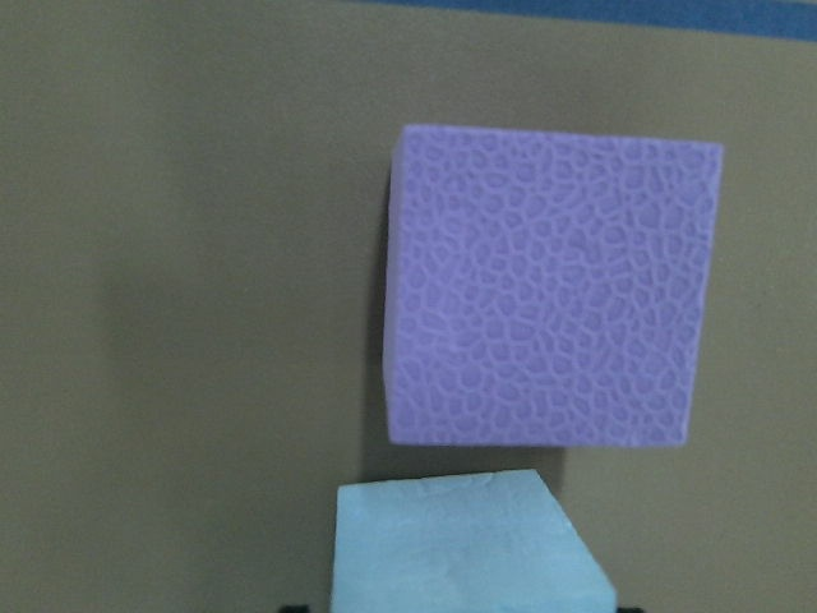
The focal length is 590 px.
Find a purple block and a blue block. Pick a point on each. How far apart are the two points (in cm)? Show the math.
Purple block: at (548, 294), depth ~ 11.2 cm
Blue block: at (460, 542), depth ~ 14.2 cm
Difference across the image ~ 6.1 cm
Depth difference = 14.2 - 11.2 = 3.0 cm
Distance = sqrt(difference across the image**2 + depth difference**2) = sqrt(6.1**2 + 3.0**2) = 6.8 cm
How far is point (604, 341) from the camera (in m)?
0.114
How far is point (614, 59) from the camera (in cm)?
16.4
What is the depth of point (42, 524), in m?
0.175
